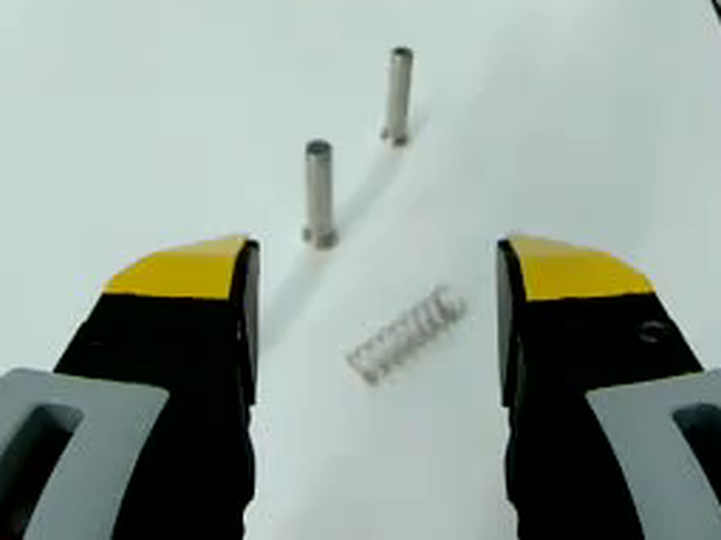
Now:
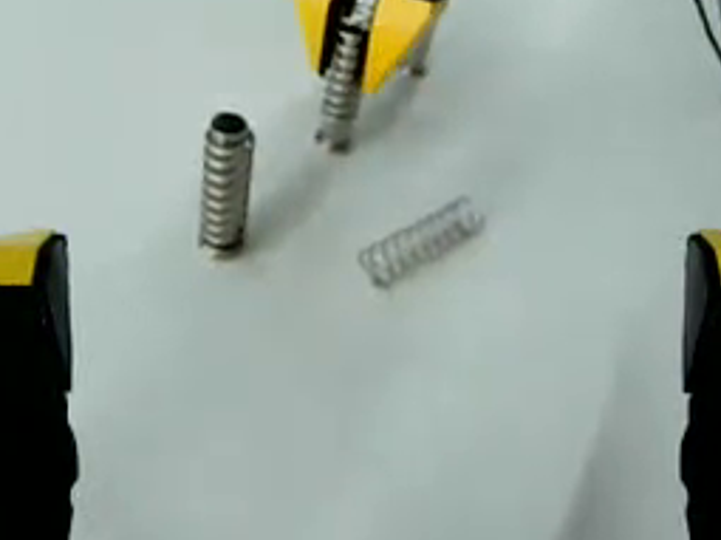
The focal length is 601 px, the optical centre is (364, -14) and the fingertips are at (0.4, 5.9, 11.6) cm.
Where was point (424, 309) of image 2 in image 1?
[415, 402]
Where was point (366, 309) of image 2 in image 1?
[361, 407]
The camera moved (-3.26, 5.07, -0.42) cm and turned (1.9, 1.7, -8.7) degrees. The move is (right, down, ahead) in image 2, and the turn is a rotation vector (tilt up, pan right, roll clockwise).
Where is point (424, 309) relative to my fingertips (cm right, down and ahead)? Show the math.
Same point in image 1: (415, 402)
Lens distortion: too large to triangulate
Depth by eye: about 18.8 cm
Right of the camera: about 2.1 cm
Down from the camera: about 11.3 cm
From the fingertips = (right, down, depth) - fingertips = (2.1, 11.3, 18.8) - (0.4, 5.9, 11.6) = (1.7, 5.4, 7.2) cm
Is that point where the fingertips would close? no
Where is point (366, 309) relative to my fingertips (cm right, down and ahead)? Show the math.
Same point in image 1: (361, 407)
Lens distortion: too large to triangulate
Depth by eye: about 18.4 cm
Right of the camera: about 0.0 cm
Down from the camera: about 11.0 cm
From the fingertips = (right, down, depth) - fingertips = (0.0, 11.0, 18.4) - (0.4, 5.9, 11.6) = (-0.4, 5.1, 6.8) cm
Is that point where the fingertips would close? no
